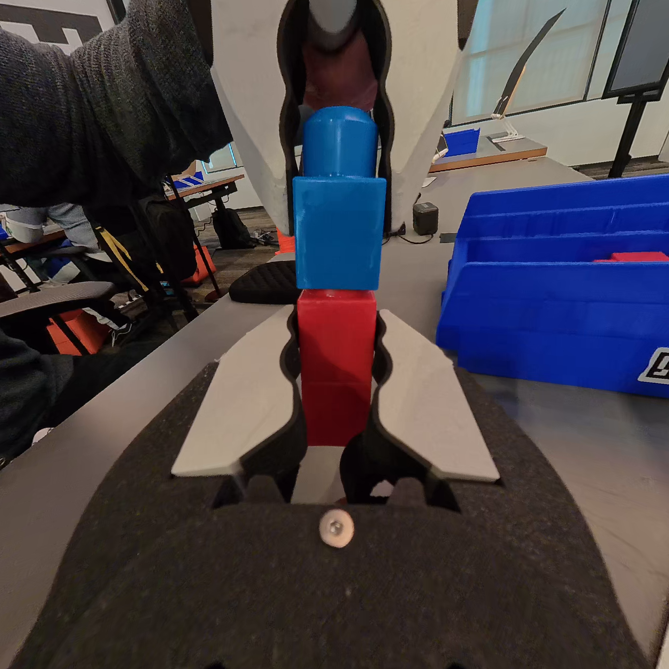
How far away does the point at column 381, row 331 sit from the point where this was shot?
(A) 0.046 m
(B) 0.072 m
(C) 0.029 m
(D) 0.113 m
(D) 0.113 m
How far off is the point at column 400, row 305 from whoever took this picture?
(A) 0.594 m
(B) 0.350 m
(B) 0.350 m
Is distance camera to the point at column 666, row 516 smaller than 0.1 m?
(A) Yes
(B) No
(B) No
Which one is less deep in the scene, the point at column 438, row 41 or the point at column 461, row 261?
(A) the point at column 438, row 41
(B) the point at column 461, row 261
(A) the point at column 438, row 41
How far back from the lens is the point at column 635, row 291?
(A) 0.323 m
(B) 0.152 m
(B) 0.152 m
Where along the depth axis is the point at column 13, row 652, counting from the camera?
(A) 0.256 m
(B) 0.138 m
(B) 0.138 m
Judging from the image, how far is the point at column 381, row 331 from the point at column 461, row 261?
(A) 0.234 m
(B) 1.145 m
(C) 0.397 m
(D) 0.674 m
(A) 0.234 m
